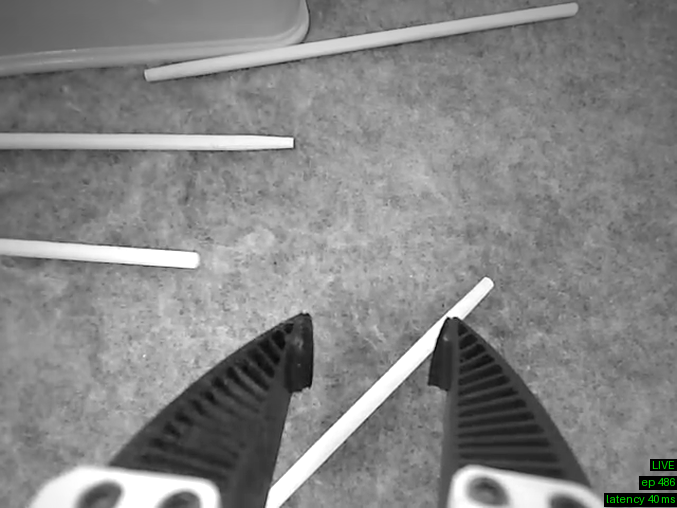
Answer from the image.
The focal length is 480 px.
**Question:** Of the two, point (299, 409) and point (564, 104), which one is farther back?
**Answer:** Point (564, 104)

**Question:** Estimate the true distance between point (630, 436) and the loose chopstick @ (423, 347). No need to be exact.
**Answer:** 7 cm

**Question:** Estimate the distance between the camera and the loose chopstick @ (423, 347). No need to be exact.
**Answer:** 16 cm

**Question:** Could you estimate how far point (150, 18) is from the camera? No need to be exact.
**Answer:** 16 cm

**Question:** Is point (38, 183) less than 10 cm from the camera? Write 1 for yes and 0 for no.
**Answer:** 0

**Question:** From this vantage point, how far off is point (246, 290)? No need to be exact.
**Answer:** 16 cm

